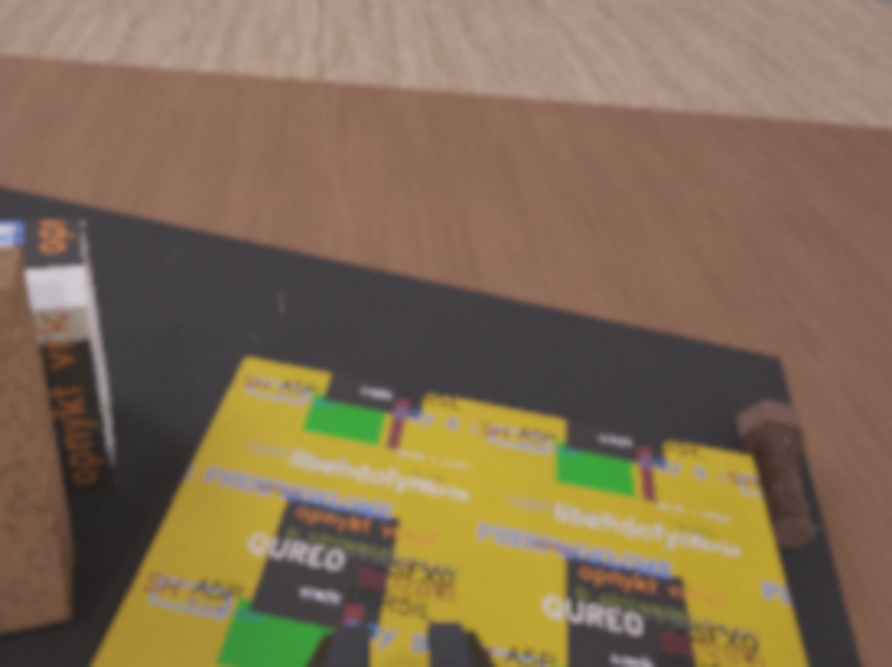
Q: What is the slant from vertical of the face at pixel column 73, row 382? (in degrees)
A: 0 degrees
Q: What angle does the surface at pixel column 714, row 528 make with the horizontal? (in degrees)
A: 0 degrees
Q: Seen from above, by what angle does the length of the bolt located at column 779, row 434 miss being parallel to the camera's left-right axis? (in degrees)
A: 79 degrees
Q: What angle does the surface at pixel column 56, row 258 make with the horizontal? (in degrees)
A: 0 degrees
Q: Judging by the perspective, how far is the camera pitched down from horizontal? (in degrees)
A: 37 degrees
